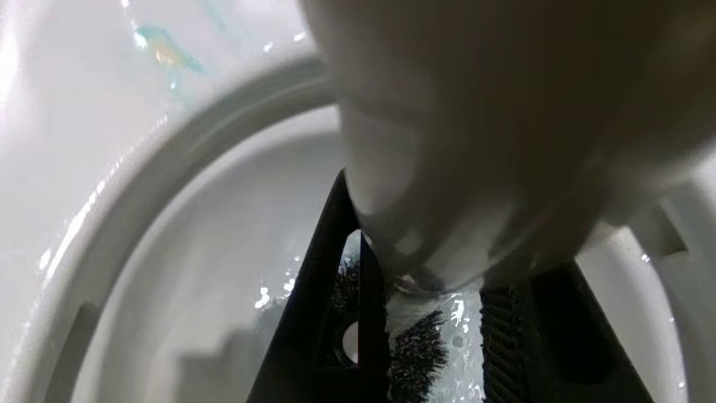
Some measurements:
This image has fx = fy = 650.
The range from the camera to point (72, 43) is 23.7 cm.
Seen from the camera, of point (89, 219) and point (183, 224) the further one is point (183, 224).
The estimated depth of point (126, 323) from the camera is 29.2 cm.
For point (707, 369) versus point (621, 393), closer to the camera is point (621, 393).
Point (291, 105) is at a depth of 29.1 cm.
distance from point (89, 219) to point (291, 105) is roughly 10.3 cm
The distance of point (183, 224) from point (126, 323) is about 5.1 cm.
